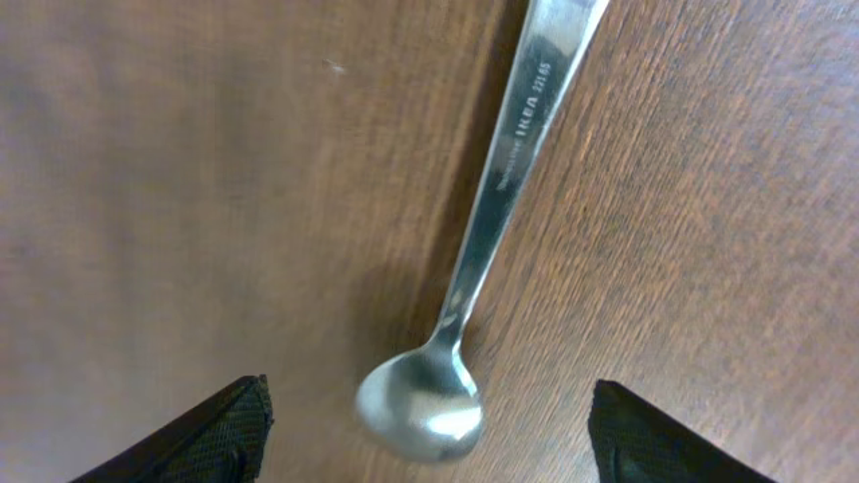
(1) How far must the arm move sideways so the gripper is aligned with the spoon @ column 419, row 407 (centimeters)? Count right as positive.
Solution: -0.2
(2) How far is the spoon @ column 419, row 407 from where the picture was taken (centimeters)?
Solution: 14.4
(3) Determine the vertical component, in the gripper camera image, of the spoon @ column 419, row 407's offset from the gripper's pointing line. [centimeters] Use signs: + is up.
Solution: -3.9
